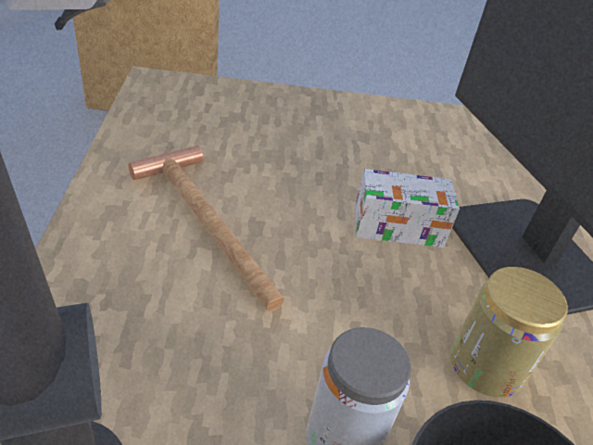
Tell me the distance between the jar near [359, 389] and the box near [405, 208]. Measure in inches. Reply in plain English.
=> Estimated: 14.1 inches.
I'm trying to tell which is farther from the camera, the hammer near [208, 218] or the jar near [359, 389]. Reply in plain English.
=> The hammer is further away.
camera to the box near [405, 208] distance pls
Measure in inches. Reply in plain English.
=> 30.0 inches, roughly.
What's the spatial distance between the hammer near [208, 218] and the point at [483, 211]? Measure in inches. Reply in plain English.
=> My estimate is 16.5 inches.
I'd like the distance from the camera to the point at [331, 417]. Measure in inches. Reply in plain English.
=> The depth is 19.3 inches.
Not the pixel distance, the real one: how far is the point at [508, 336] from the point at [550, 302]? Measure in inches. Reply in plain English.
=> Somewhere around 2.2 inches.
